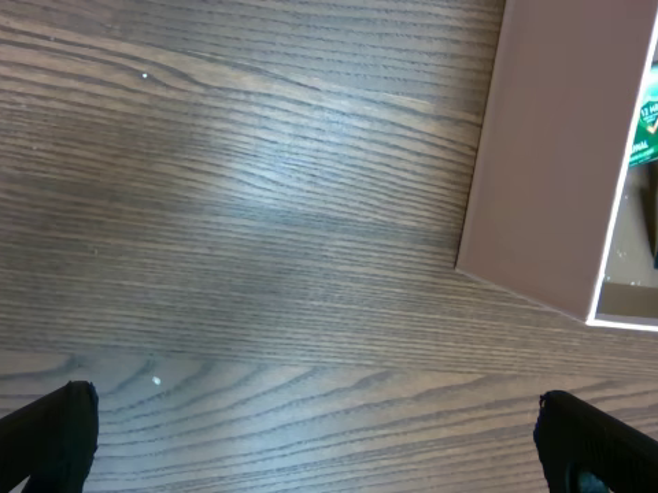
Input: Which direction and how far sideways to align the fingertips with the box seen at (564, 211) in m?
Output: right: 0.109 m
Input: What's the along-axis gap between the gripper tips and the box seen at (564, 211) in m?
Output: around 0.114 m
